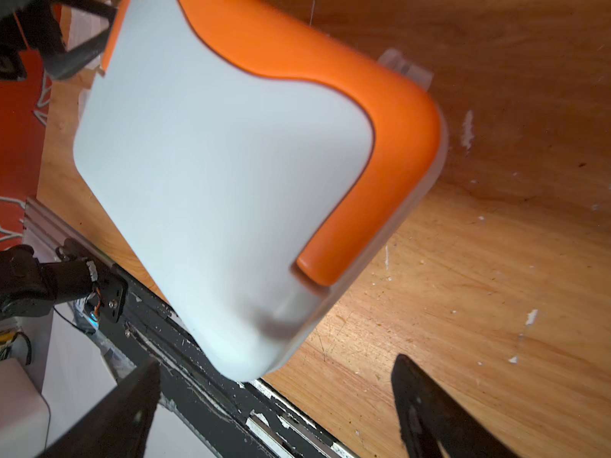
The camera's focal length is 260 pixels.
What's the range from the camera to the point at [134, 55]? Tell me briefly.
Answer: Looks like 13 cm.
Give me the range from the camera to the point at [317, 191]. Tell me briefly.
Answer: I'd estimate 9 cm.
The point at [106, 284] vs the point at [132, 29]: is the first one farther from the camera?
Answer: yes
